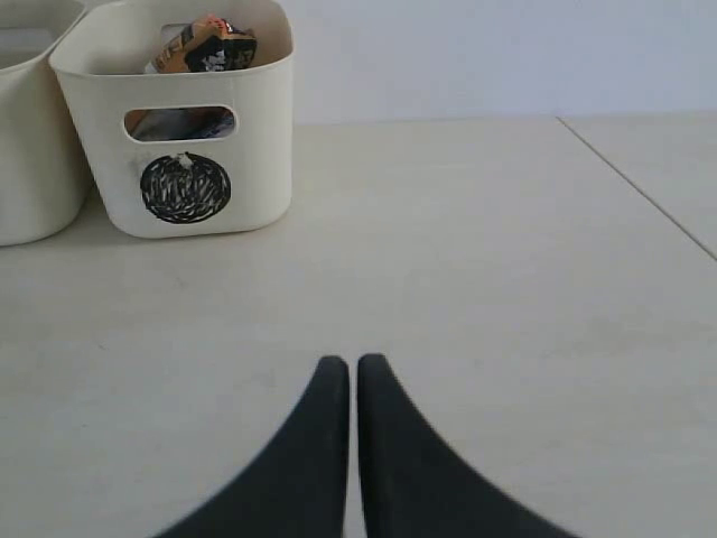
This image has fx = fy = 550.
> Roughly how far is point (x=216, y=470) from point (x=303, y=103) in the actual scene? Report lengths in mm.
About 459 millimeters.
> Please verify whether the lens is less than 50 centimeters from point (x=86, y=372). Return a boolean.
true
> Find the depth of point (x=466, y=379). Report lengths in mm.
349 millimeters or so.
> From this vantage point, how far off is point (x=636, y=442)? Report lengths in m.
It's 0.315 meters away.
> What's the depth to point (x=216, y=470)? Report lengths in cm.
It's 29.7 centimeters away.
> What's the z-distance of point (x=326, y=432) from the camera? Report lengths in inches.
It's about 3.3 inches away.
